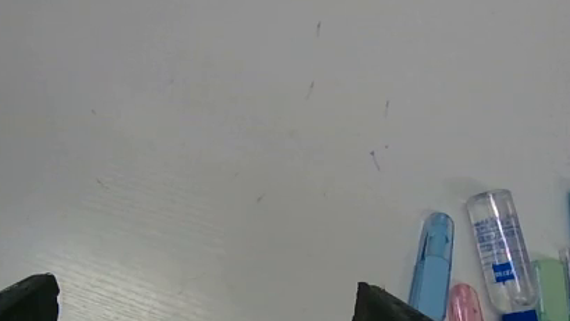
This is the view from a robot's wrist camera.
Depth of the green marker from the viewer?
A) 59.1 cm
B) 40.0 cm
=> B
left or right of the gripper, the green marker?
A) left
B) right
=> B
Should the end effector go left or right so it's aligned with the blue pen near (x=428, y=295)?
A) right
B) left
=> A
What's the remaining forward stroke to the blue pen near (x=428, y=295)?
A) 43.4 cm
B) 24.0 cm
C) 13.2 cm
=> C
